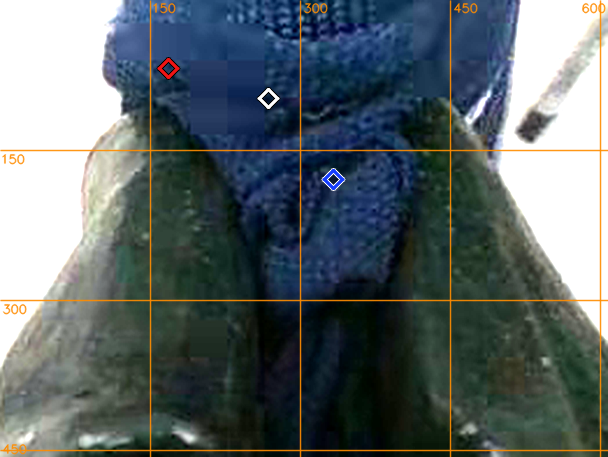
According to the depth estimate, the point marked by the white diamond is 7.1 cm from the camera.
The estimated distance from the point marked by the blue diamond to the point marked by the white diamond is 0.9 cm.
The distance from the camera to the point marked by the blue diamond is 6.7 cm.
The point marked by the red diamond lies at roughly 7.3 cm from the camera.
